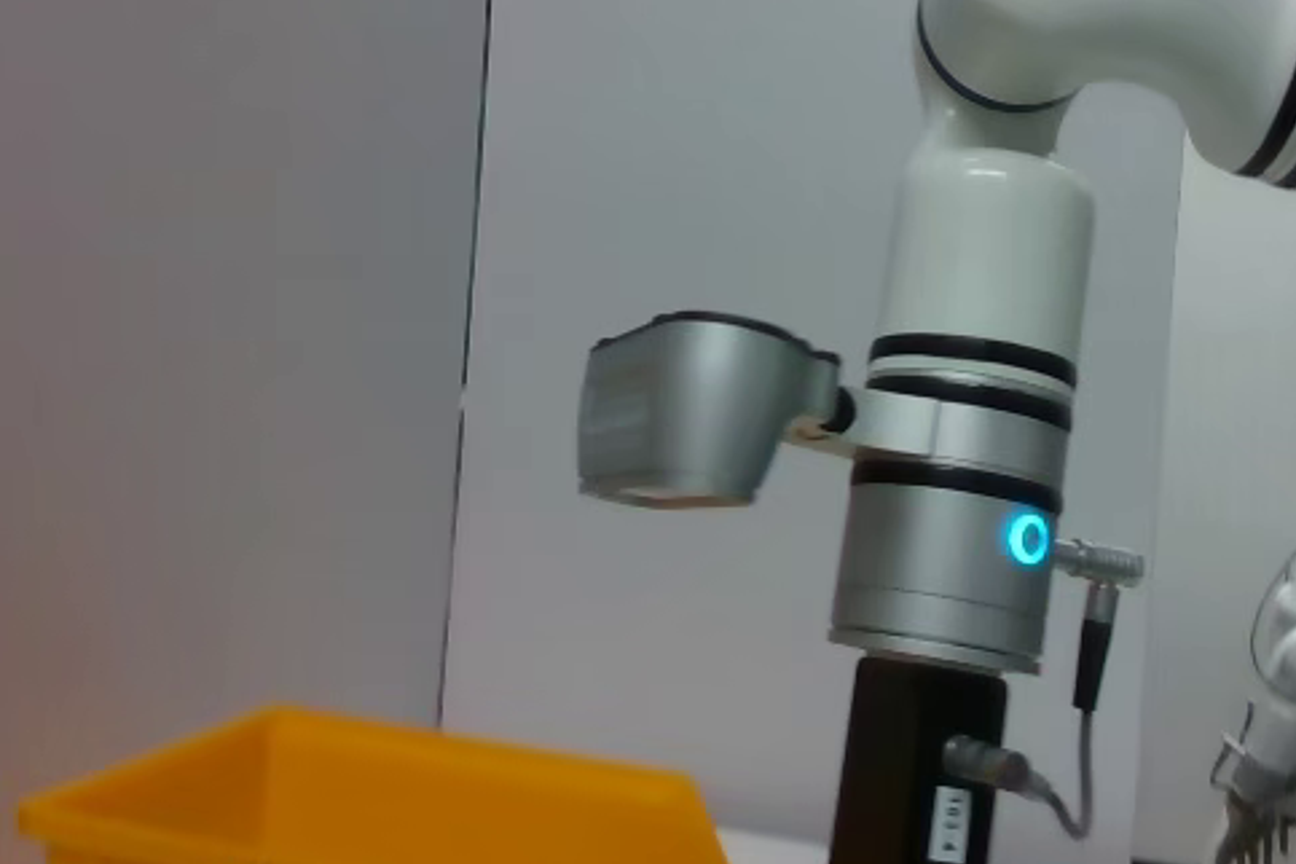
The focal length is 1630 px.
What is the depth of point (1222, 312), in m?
2.627
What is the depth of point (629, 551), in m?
0.943
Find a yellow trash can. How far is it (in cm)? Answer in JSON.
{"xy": [390, 843], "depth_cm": 63.0}
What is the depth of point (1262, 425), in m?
2.614
